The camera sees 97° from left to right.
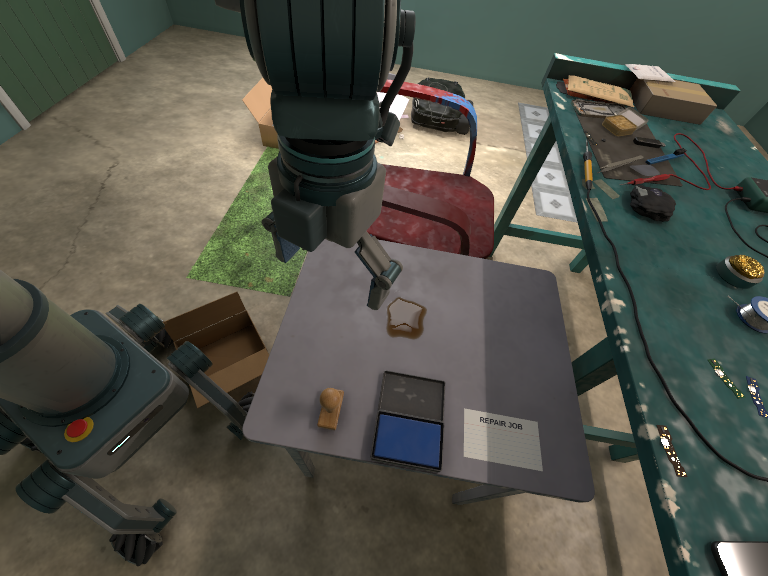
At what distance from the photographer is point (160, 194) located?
1604 mm

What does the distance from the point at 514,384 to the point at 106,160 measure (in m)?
2.11

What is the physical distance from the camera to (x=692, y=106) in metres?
0.90

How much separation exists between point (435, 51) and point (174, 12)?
2.01 meters

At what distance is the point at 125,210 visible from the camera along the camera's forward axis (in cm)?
152.6

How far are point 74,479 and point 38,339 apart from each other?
0.35 meters

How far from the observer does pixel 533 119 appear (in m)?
2.37

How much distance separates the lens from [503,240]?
1657 mm

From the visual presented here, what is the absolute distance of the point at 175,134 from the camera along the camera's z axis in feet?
6.15

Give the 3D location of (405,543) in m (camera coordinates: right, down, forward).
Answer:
(0.059, 0.703, 0.939)

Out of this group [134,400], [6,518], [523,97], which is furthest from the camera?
[523,97]

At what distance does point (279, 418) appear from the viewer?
54.6cm

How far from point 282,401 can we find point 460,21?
2.83m

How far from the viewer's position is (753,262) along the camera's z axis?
580mm

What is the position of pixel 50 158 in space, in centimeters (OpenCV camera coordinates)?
(-163.1, -63.3, 166.9)

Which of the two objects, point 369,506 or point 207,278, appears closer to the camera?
point 369,506

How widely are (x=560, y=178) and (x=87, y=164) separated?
98.67 inches

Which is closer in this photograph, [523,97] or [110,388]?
[110,388]

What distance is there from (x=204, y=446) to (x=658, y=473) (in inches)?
43.09

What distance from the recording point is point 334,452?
0.53 metres

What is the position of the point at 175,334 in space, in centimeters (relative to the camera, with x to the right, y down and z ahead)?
(-66.4, 14.8, 108.7)

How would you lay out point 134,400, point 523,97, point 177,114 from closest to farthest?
point 134,400 → point 177,114 → point 523,97

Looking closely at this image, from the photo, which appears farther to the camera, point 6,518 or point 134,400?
point 6,518
